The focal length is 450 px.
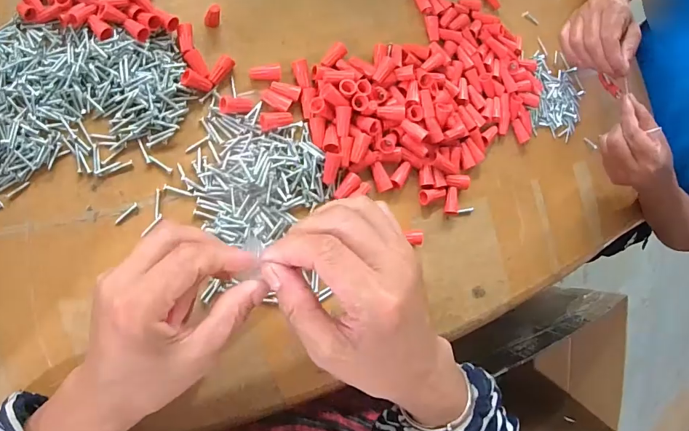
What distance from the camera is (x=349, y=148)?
1.066 feet

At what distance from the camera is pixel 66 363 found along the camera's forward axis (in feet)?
0.829

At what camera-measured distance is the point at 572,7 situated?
459mm

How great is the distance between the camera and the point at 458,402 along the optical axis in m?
0.276

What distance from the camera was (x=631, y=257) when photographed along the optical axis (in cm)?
148.8

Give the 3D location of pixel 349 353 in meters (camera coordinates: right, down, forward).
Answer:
(0.005, 0.072, 0.228)

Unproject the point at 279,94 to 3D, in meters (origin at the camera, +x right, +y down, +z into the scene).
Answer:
(-0.046, -0.087, 0.313)

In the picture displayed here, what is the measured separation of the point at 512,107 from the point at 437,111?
10.0cm

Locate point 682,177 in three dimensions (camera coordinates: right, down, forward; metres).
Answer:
(0.484, -0.039, 0.495)

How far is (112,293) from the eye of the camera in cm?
19.3

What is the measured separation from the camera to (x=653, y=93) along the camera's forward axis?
50.4 centimetres

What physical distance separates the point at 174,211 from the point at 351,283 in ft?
0.469

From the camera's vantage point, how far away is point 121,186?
277 mm

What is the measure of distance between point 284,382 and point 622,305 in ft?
2.816

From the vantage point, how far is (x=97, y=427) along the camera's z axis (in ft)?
0.663
